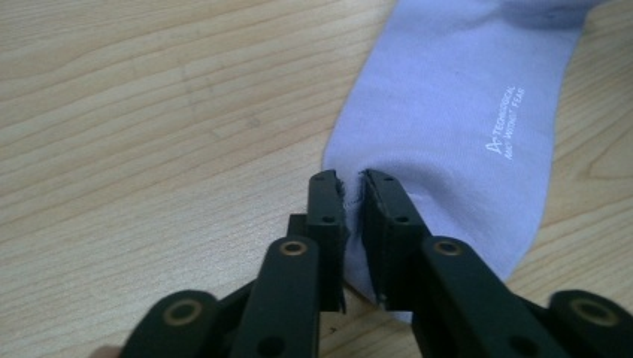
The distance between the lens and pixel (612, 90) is 0.146 m.
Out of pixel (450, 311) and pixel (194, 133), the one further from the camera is pixel (194, 133).
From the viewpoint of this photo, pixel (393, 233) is 0.073 m away.
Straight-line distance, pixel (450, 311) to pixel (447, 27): 0.126 m.
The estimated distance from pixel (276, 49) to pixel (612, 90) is 0.153 m.
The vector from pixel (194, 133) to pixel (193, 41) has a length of 0.047 m.
